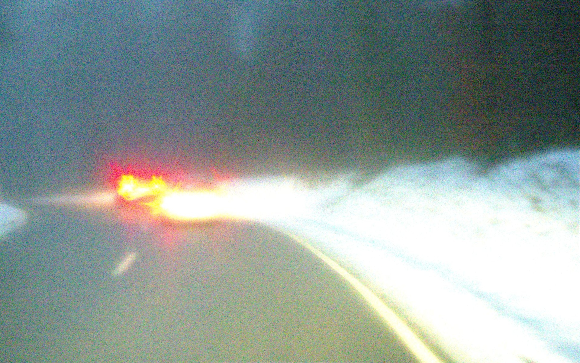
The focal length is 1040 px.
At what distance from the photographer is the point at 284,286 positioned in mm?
12973

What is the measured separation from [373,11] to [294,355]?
28.5 metres

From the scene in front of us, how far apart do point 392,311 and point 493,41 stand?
13.5 meters

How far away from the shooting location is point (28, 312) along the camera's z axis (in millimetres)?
10759

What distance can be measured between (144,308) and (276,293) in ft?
6.60

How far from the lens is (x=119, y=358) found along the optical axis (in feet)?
26.9

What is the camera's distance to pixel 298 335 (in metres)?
9.24

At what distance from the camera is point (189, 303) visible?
11.4 metres

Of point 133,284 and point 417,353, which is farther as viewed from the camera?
point 133,284

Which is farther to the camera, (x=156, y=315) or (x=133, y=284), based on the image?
(x=133, y=284)

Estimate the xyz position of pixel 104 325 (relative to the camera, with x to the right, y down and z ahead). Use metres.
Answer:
(-1.75, 1.39, 9.87)

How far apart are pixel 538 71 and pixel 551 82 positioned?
17.9ft

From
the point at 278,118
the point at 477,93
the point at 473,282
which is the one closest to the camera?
the point at 473,282

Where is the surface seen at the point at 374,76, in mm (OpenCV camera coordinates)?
(3057, -3586, 36779)

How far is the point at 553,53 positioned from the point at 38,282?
1595 centimetres

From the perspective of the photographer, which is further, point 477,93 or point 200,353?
point 477,93

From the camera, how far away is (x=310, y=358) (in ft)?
27.2

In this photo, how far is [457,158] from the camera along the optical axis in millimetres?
27480

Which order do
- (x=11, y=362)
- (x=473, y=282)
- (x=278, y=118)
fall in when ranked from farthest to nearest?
(x=278, y=118), (x=473, y=282), (x=11, y=362)

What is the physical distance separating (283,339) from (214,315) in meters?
1.54

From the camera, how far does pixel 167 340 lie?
8942 mm

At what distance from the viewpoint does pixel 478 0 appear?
23.4 metres

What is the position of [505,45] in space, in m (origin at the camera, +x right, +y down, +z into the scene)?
(4.87, -2.93, 23.14)
